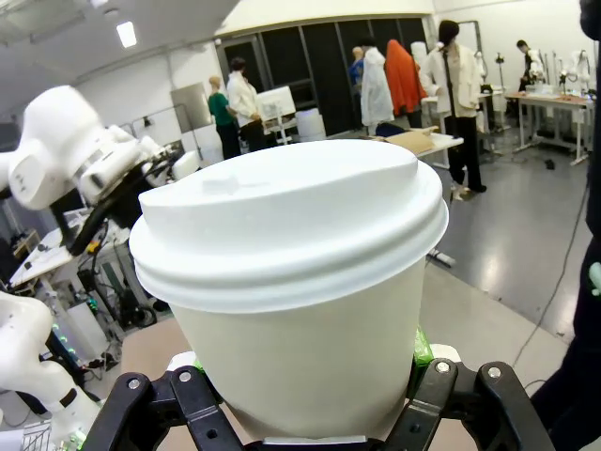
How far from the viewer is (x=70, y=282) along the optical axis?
2.056m

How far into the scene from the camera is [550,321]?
4.759 ft

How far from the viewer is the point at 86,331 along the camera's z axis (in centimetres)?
200.5

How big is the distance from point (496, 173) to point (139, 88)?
18.825 feet

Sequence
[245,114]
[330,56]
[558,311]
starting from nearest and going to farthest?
[558,311], [245,114], [330,56]

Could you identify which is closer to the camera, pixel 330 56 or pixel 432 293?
pixel 432 293

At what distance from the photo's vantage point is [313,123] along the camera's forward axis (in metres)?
4.435

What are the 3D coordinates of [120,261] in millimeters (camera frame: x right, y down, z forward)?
(-1149, 179, 1984)

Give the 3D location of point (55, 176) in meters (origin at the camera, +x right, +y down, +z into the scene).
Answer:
(-0.326, -0.077, 0.371)

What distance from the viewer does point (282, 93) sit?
15.854ft

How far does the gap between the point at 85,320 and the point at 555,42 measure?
659.9 centimetres

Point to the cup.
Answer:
(292, 236)

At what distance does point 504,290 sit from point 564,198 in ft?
5.333

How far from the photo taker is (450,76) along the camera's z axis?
2.525m

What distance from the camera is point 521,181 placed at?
3.044 metres

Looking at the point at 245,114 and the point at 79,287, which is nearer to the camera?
the point at 79,287

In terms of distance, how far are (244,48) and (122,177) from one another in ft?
20.619

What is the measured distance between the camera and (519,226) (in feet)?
7.647
